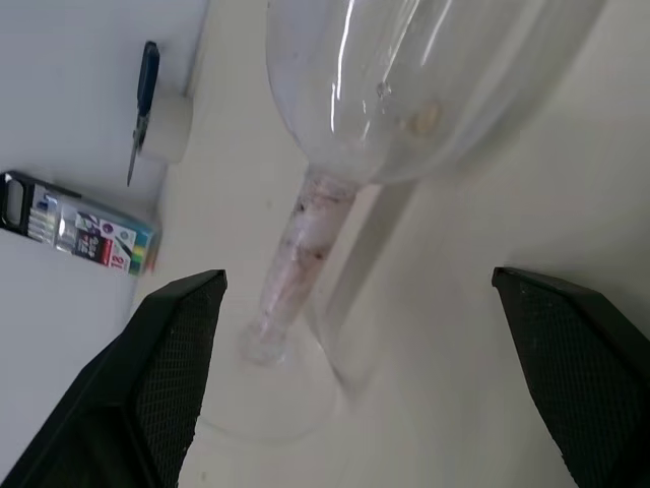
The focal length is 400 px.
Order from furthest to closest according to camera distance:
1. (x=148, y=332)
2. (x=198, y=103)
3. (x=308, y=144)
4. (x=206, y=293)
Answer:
1. (x=198, y=103)
2. (x=308, y=144)
3. (x=206, y=293)
4. (x=148, y=332)

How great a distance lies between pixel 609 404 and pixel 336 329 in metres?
0.112

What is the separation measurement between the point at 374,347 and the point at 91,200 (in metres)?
0.485

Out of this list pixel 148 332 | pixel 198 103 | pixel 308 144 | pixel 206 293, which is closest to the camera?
pixel 148 332

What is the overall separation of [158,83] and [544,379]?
0.519 meters

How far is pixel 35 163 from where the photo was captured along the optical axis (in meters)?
0.481

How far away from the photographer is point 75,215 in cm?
48.4

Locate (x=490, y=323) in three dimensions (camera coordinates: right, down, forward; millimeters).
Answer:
(44, 21, 103)

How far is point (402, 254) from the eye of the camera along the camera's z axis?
14.1 cm

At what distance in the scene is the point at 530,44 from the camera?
98 millimetres

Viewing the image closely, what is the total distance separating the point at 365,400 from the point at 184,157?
399 millimetres

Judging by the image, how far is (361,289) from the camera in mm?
158

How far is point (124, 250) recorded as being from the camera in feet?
1.633

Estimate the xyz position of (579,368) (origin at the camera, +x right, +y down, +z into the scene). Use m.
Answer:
(0.045, 0.022, 0.070)

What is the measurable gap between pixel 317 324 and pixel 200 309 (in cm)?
10.2

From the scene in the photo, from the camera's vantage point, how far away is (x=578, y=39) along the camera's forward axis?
9.6 centimetres

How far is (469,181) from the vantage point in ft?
0.388

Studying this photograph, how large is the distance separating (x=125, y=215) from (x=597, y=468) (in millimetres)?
540

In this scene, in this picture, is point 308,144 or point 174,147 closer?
point 308,144

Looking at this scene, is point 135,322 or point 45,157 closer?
point 135,322

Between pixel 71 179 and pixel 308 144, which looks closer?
pixel 308 144

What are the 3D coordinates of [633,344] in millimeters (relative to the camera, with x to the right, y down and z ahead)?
(50, 16, 64)

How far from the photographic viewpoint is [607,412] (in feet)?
0.210
